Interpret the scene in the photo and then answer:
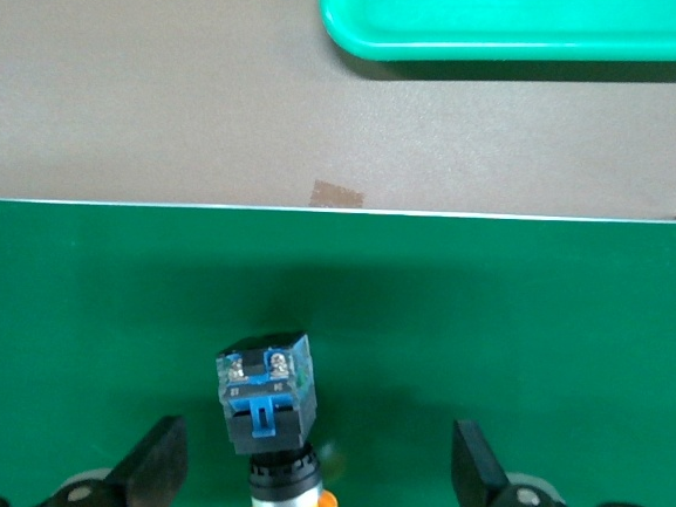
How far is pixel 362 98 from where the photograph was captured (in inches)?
9.87

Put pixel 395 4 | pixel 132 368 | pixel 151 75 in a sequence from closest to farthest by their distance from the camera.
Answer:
1. pixel 132 368
2. pixel 395 4
3. pixel 151 75

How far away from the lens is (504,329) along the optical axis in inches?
7.32

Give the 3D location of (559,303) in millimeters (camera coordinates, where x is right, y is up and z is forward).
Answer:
(91, -21, 182)

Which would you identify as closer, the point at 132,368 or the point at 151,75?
the point at 132,368

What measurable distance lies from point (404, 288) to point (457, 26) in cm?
14.8

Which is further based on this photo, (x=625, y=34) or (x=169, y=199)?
(x=169, y=199)

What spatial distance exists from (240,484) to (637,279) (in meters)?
0.194

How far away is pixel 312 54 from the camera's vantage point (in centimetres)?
25.1

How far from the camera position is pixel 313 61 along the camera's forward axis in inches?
9.90

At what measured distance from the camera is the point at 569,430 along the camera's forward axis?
187 millimetres

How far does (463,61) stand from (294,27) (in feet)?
0.307

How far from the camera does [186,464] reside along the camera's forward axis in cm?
15.2

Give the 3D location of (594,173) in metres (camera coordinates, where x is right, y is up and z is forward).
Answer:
(0.139, 0.043, 0.241)

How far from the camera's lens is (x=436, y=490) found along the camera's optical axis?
0.195m

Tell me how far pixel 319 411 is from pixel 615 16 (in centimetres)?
24.6

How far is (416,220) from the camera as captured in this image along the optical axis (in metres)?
0.185

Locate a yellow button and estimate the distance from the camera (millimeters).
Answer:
(268, 427), 158 millimeters
